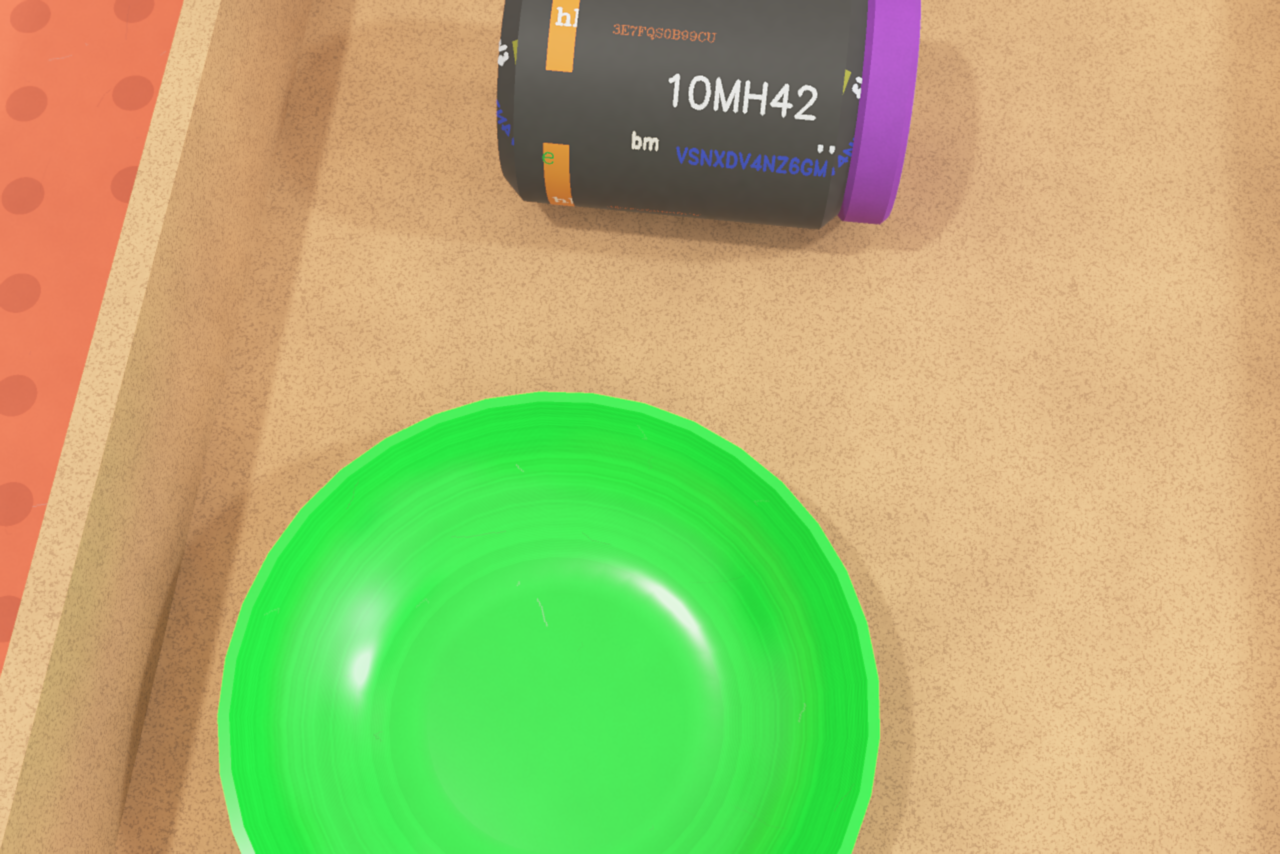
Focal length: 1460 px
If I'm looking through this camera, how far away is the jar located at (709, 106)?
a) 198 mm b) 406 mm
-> b)
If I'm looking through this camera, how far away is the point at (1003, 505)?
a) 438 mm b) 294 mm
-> a)
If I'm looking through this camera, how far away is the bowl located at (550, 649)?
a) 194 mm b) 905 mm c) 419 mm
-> c)
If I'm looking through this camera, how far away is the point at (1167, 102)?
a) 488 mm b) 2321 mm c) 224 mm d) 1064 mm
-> a)
